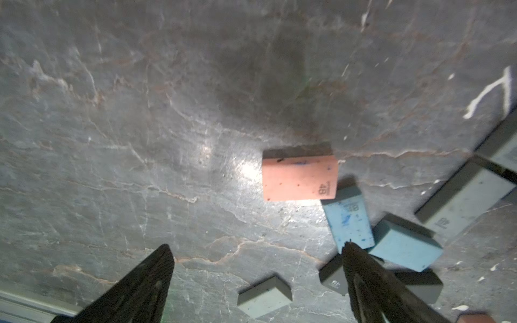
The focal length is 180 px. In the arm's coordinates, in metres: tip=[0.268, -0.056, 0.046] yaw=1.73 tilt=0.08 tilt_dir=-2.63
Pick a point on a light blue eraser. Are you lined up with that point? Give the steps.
Light blue eraser: at (348, 221)
Where the gripper would land: (259, 209)
Gap right in the image ≈ 0.058 m
Gap up in the image ≈ 0.002 m
Image right, in the arm's axes = (cos(yaw), sin(yaw)) = (cos(1.73), sin(1.73)) = (-0.159, 0.987)
Image up, in the arm's axes = (-sin(yaw), cos(yaw)) = (-0.987, -0.159)
Move = gap right × image right + gap up × image up = 0.058 × (-0.159, 0.987) + 0.002 × (-0.987, -0.159) = (-0.011, 0.057) m
Target = tip + move = (0.268, -0.056) + (-0.011, 0.057) = (0.257, 0.001) m
Distance to move = √((-0.011)² + 0.057²) = 0.058 m
Lined up (within 0.02 m)? 0.058 ≥ 0.02, so no
